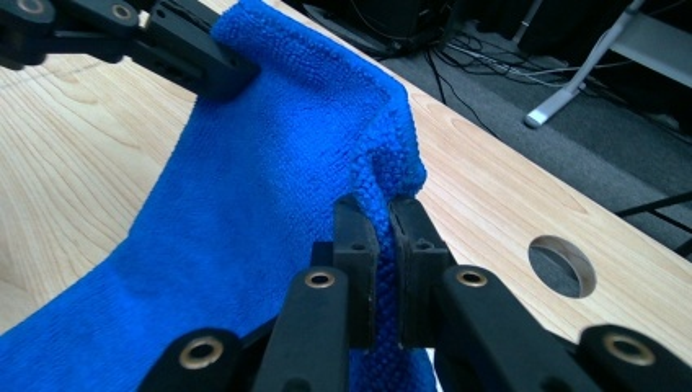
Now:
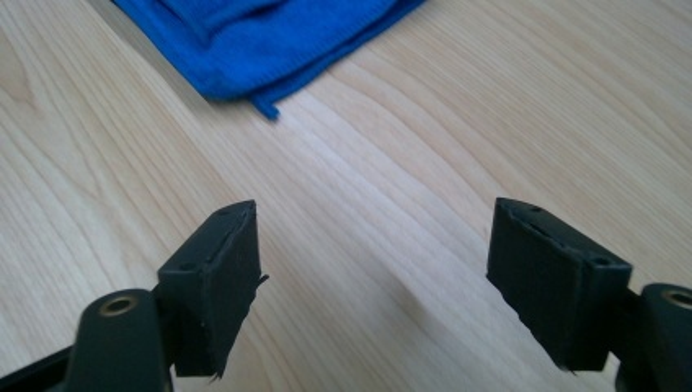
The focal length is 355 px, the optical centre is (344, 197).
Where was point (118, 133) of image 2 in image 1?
out of view
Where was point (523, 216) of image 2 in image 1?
on the gripper
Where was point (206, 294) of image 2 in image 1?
on the gripper
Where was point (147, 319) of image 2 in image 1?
on the gripper
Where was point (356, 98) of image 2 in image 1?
out of view
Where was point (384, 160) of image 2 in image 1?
out of view
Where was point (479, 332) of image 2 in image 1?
out of view
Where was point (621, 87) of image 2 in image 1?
out of view
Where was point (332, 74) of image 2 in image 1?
out of view
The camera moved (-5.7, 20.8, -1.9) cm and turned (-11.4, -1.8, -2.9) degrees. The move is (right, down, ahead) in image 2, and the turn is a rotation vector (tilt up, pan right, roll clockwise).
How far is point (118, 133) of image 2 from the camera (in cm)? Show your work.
Match in image 1: out of view, so can't triangulate
Depth by eye ≈ 13.6 cm
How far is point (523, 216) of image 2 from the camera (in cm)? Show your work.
Match in image 1: it moves with the camera, so can't triangulate
Depth by eye ≈ 8.4 cm
